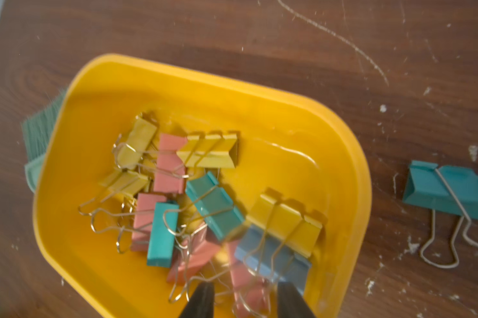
Is the measured width of the teal binder clip at column 162, row 239 below 3 cm? True or false?

true

The pink clip at column 168, row 184 remains still. In the picture, must the teal binder clip at column 162, row 239 travel down or up to get to it?

up

